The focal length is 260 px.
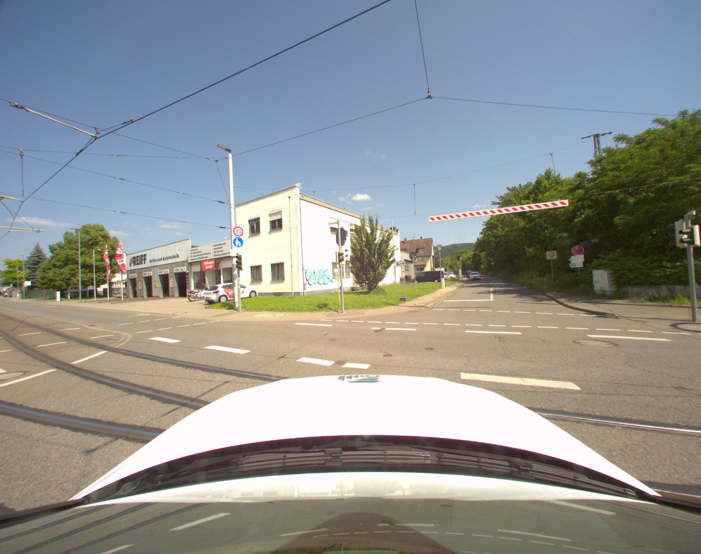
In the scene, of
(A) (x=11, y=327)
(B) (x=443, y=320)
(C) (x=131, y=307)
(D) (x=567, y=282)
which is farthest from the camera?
(C) (x=131, y=307)

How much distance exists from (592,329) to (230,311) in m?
15.9

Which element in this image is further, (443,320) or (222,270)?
(222,270)

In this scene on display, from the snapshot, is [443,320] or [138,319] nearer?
[443,320]

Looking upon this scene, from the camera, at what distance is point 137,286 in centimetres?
3812

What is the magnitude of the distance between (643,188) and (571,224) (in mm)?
4517

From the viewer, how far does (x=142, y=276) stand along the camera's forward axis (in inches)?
1465

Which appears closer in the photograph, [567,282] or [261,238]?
[567,282]

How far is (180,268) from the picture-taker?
31092 mm

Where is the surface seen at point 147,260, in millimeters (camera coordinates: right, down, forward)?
(-28652, -2042, 36177)

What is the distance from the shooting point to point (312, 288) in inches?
872

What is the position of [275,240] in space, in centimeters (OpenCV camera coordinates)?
(-683, -290, 2232)

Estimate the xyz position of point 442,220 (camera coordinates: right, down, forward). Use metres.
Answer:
(4.10, -2.53, 12.30)

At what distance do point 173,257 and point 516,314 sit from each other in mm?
36049

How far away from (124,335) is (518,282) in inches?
1401

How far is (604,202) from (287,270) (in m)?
21.4

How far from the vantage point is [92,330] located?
1071cm

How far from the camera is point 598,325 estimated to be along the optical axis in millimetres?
7989

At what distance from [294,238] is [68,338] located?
46.1ft

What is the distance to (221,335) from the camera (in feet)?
26.9

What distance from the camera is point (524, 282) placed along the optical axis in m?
25.9

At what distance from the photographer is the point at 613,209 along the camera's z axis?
15.3m

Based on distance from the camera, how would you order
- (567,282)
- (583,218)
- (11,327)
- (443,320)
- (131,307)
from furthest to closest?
1. (131,307)
2. (567,282)
3. (583,218)
4. (11,327)
5. (443,320)
